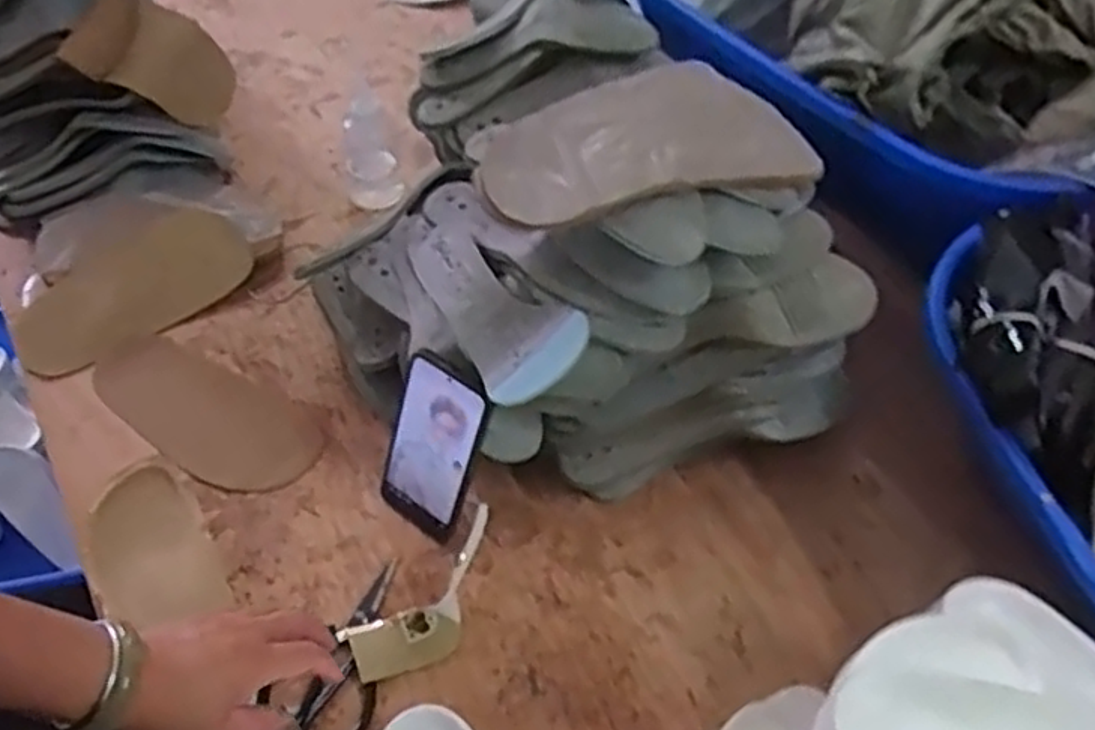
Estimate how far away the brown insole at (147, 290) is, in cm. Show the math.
Edge pixels: (14, 346), (243, 231)
Physical size across the line of sight ≈ 26.2 cm
Size in the image = √((243 - 14)² + (346 - 231)²) = 256 px
Focal length ≈ 920 px
Depth = focal length · physical size / size in the image = 920 · 26.2 / 256 = 94.2 cm
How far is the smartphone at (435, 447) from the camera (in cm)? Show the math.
Edge pixels: (455, 368), (412, 524)
Physical size across the line of sight ≈ 13.2 cm
Size in the image = √((455 - 412)² + (524 - 368)²) = 162 px
Depth = focal length · physical size / size in the image = 920 · 13.2 / 162 = 75.0 cm
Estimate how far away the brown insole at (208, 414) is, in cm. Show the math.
Edge pixels: (93, 367), (309, 468)
Physical size across the line of sight ≈ 22.7 cm
Size in the image = √((309 - 93)² + (468 - 367)²) = 238 px
Depth = focal length · physical size / size in the image = 920 · 22.7 / 238 = 87.7 cm
